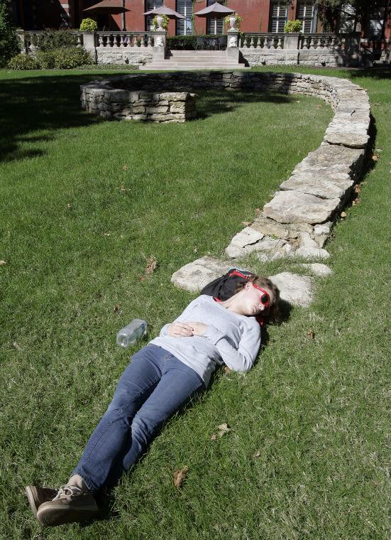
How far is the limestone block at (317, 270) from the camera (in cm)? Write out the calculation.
Endpoints: (299, 264), (331, 271)
Actual size ≈ 29.5 cm
Size in pixels = √((331 − 299)² + (271 − 264)²) = 33 px
Focal length ≈ 480 px
Distance from the camera = focal length × actual size / size in pixels = 480 × 29.5 / 33 = 429.1 cm
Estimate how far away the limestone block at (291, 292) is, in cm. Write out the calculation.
Endpoints: (271, 281), (311, 281)
Actual size ≈ 33.6 cm
Size in pixels = 311 − 271 = 40 px
Distance from the camera = focal length × actual size / size in pixels = 480 × 33.6 / 40 = 403.2 cm
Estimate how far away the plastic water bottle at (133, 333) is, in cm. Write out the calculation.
Endpoints: (117, 345), (146, 322)
Actual size ≈ 27.0 cm
Size in pixels = √((146 − 117)² + (345 − 322)²) = 37 px
Distance from the camera = focal length × actual size / size in pixels = 480 × 27.0 / 37 = 350.3 cm
